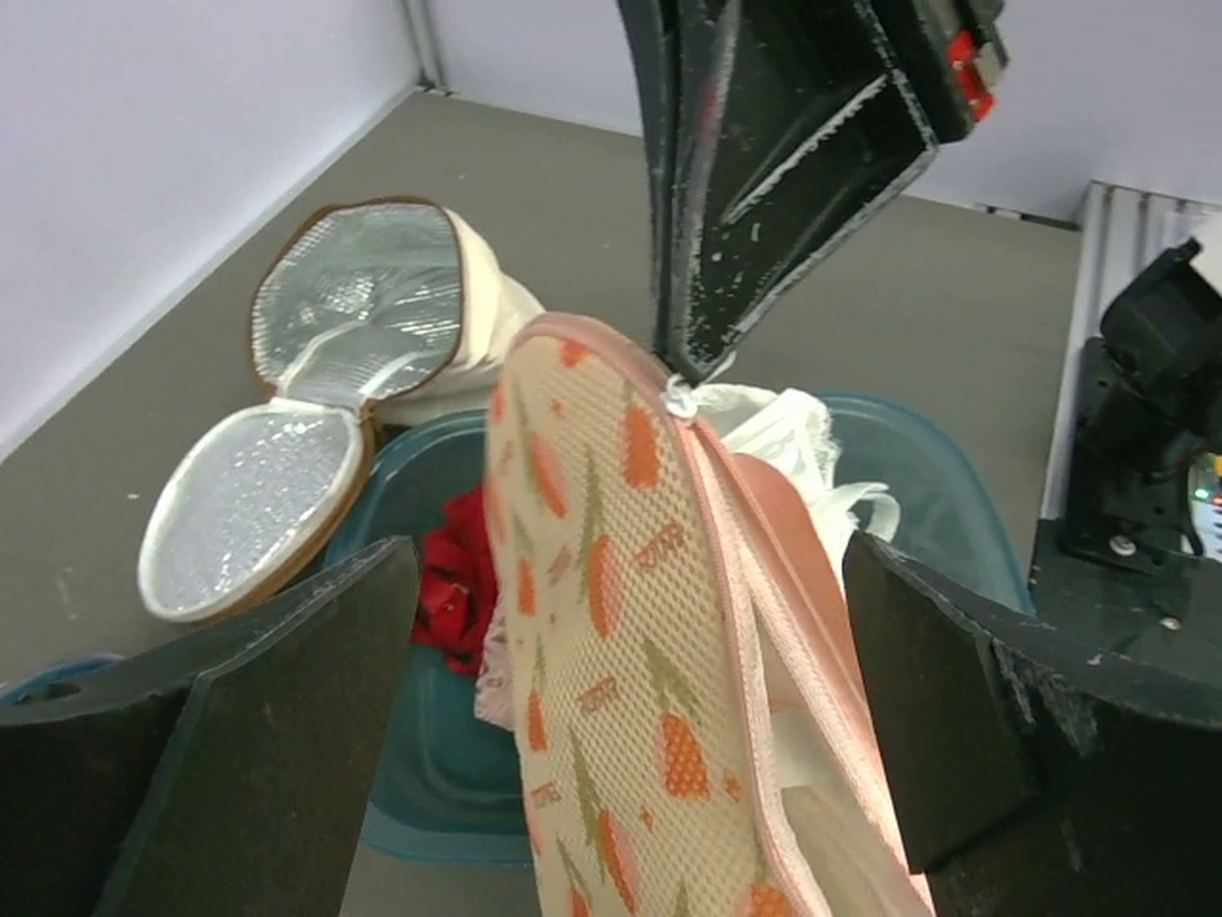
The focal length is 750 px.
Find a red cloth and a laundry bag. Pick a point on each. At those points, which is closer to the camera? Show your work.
Red cloth: pixel (455, 577), depth ≈ 43.9 cm
Laundry bag: pixel (388, 314), depth ≈ 55.6 cm
Depths: 43.9 < 55.6
Closer: red cloth
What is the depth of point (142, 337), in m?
0.628
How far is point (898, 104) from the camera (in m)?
0.169
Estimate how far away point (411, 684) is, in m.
0.426
